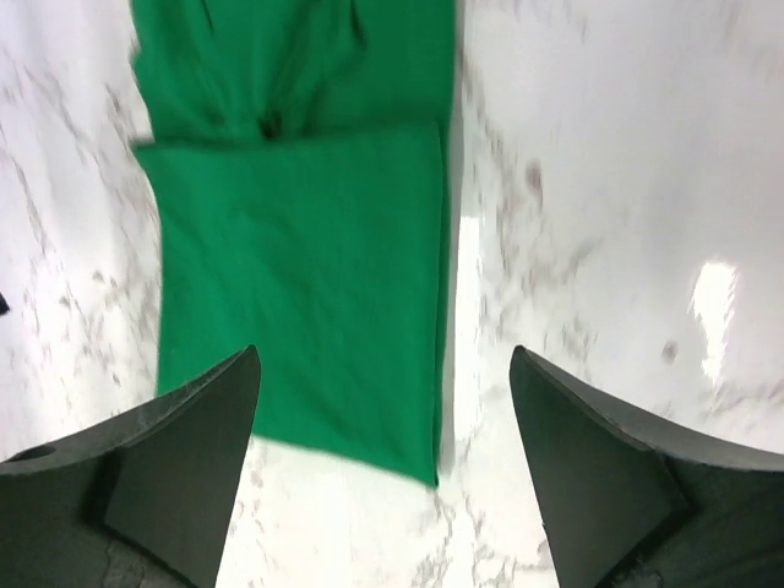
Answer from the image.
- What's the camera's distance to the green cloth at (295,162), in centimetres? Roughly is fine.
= 26
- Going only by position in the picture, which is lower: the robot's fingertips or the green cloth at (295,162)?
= the robot's fingertips
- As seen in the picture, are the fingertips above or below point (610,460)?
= above
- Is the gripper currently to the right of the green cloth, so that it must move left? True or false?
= true
